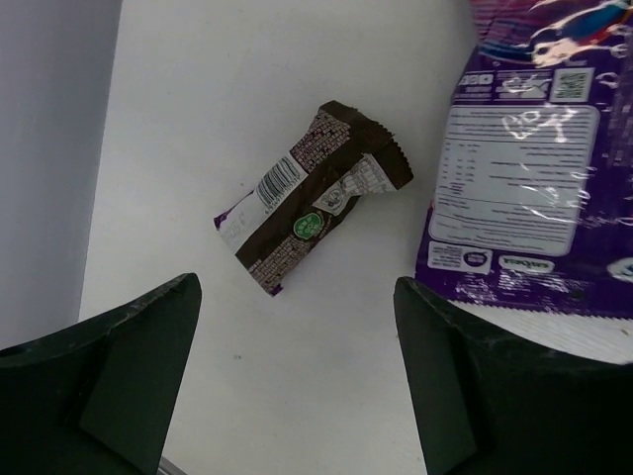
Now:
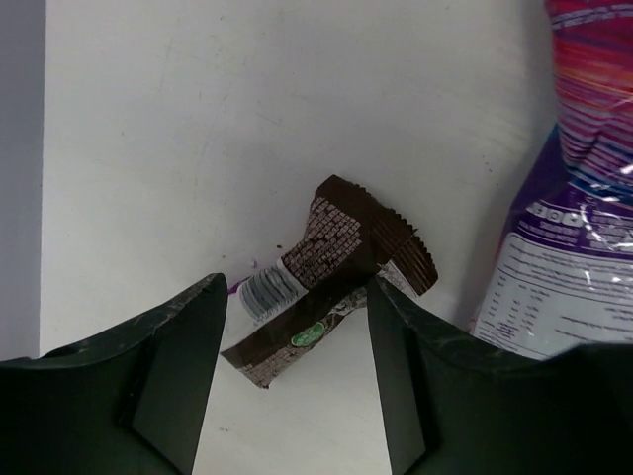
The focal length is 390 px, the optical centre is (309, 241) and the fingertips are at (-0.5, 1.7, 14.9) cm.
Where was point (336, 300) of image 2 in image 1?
[329, 182]
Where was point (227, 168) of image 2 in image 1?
[248, 109]
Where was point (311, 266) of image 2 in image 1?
[310, 153]
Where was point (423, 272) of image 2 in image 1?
[401, 172]
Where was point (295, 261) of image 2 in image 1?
[299, 150]
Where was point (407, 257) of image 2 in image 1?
[388, 158]
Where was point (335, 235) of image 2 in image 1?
[330, 130]
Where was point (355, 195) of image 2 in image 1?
[349, 112]
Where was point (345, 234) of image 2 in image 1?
[338, 131]
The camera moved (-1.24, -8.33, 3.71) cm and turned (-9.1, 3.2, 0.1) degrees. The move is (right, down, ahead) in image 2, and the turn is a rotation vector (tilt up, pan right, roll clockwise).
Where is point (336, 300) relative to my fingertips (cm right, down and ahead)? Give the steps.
In image 1: (329, 182)
Lens distortion: small
Without the rotation = (329, 182) rotated by (9.1, -3.2, -0.1) degrees = (307, 117)
Shift in y = 117 − 300 = -183 px
Pixels from centre = 117 − 241 = -124 px
Depth = (focal length × move down − pixels from centre × move ahead) ÷ shift = (390 × (-8.33) − (-124) × 3.71) ÷ (-183) = (-3248.7 − (-460.04)) ÷ (-183) = -2788.66 ÷ (-183) = 15.2 cm
Right of the camera = (x − centre x) × depth ÷ focal length = (336 − 309) × 15.2 ÷ 390 = 1.1 cm
Down from the camera = (y − centre y) × depth ÷ focal length = (300 − 241) × 15.2 ÷ 390 = 2.3 cm
From the fingertips = (right, down, depth) − fingertips = (1.1, 2.3, 15.2) − (-0.5, 1.7, 14.9) = (1.6, 0.6, 0.3) cm
Between the fingers? yes
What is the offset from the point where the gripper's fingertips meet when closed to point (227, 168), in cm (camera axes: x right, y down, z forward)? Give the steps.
In image 1: (248, 109)
Lens distortion: small
Without the rotation = (248, 109) rotated by (9.1, -3.2, -0.1) degrees = (220, 34)
Shift in y = 34 − 168 = -134 px
Pixels from centre = 34 − 241 = -207 px
Depth = (focal length × move down − pixels from centre × move ahead) ÷ shift = (390 × (-8.33) − (-207) × 3.71) ÷ (-134) = (-3248.7 − (-767.97)) ÷ (-134) = -2480.73 ÷ (-134) = 18.5 cm
Right of the camera = (x − centre x) × depth ÷ focal length = (227 − 309) × 18.5 ÷ 390 = -3.9 cm
Down from the camera = (y − centre y) × depth ÷ focal length = (168 − 241) × 18.5 ÷ 390 = -3.5 cm
From the fingertips = (right, down, depth) − fingertips = (-3.9, -3.5, 18.5) − (-0.5, 1.7, 14.9) = (-3.4, -5.2, 3.6) cm
Between the fingers? no
